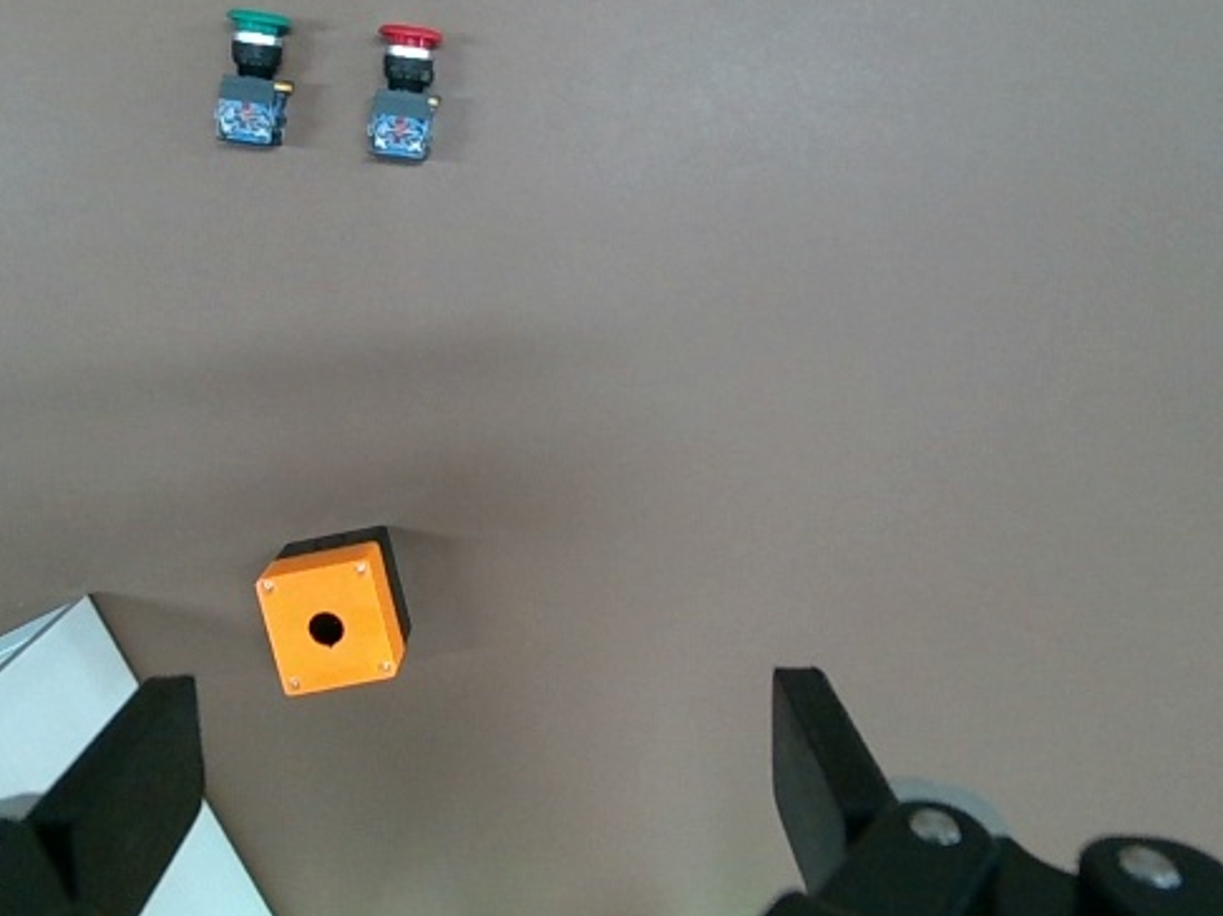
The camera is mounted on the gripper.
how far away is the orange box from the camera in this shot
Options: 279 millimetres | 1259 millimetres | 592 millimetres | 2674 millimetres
592 millimetres
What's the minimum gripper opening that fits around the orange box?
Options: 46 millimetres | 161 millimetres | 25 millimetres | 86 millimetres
86 millimetres
